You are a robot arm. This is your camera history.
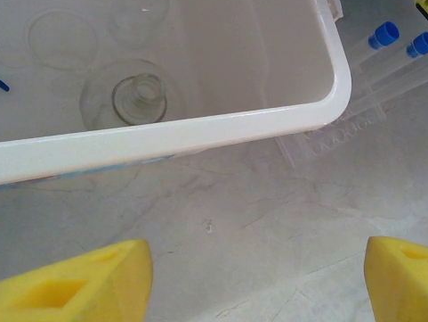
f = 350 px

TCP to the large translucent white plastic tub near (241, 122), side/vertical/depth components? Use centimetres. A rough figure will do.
1 cm left, 0 cm up and 8 cm forward
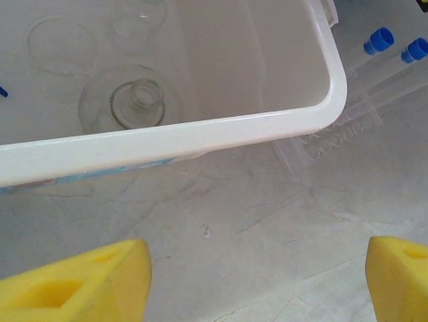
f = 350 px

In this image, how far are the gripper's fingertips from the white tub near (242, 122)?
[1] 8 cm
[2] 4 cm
[1]
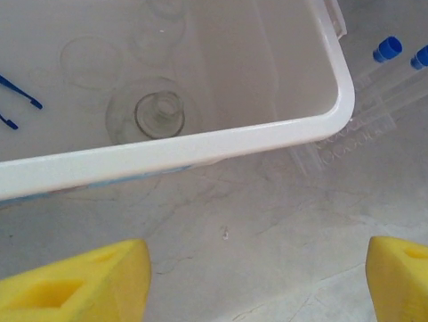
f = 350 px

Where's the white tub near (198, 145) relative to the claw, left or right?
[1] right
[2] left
[2]
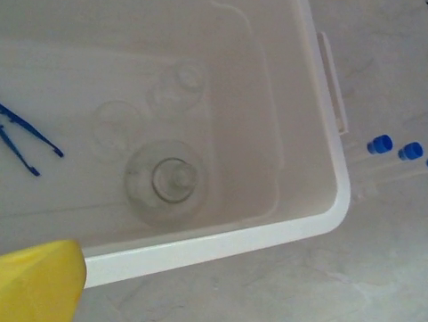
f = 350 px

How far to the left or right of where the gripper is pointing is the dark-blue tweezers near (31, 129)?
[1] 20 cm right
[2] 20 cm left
[2]
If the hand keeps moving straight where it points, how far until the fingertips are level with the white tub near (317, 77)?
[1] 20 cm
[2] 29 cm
[1]
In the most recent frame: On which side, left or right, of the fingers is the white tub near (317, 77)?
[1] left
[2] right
[2]
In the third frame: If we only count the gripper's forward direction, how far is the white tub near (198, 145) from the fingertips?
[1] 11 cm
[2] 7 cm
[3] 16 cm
[2]
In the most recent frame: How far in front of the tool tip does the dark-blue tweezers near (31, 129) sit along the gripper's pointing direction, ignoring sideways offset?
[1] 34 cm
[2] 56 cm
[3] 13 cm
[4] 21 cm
[4]
